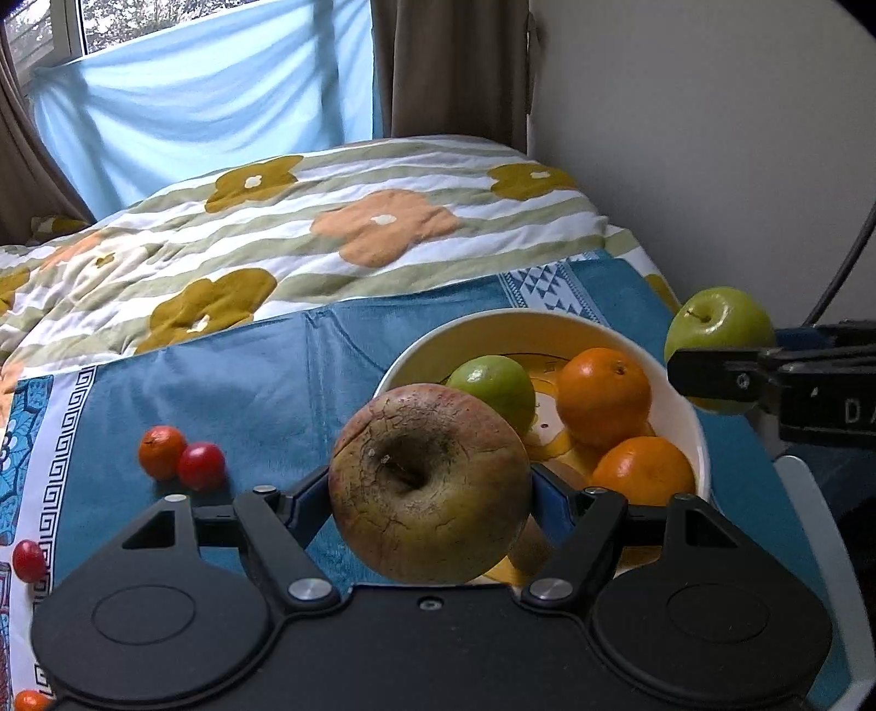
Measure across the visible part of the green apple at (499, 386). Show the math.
Actual span ≈ 4.5 cm
Opposite edges: (465, 363), (534, 410)
Span in the image = sqrt((534 - 465)^2 + (410 - 363)^2) = 83 px
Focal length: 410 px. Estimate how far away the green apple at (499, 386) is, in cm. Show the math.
Depth = focal length * actual span / span in the image = 410 * 4.5 / 83 = 22.2 cm
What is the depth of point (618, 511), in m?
0.087
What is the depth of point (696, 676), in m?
0.035
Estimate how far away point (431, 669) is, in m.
0.045
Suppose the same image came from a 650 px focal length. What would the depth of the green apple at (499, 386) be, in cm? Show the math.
Depth = focal length * actual span / span in the image = 650 * 4.5 / 83 = 35.2 cm
